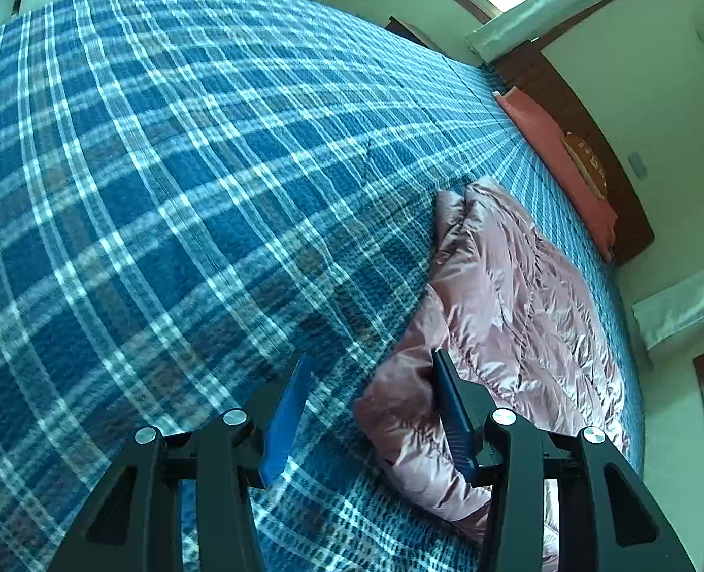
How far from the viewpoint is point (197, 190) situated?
126 millimetres

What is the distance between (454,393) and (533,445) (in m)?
0.034

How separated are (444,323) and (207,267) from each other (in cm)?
10.8

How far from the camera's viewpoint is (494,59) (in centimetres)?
124.8

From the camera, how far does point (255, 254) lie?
13.2 centimetres

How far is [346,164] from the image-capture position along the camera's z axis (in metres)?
0.201

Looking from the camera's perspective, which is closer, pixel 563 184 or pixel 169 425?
pixel 169 425

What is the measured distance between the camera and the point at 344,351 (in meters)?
0.138

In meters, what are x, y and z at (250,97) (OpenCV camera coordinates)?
(-0.069, -0.124, 0.172)

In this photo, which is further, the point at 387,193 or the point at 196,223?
the point at 387,193

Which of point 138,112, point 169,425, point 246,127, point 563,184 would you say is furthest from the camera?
point 563,184

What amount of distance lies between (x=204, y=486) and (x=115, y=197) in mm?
114

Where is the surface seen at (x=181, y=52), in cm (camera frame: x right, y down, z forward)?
(-12.4, -16.3, 15.0)

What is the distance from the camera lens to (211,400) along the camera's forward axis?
97 mm

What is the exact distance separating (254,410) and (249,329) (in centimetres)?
4.3

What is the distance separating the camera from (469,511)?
4.28 inches

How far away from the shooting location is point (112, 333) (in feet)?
0.277

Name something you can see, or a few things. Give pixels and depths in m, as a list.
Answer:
- blue plaid bedspread (169, 181): 0.118 m
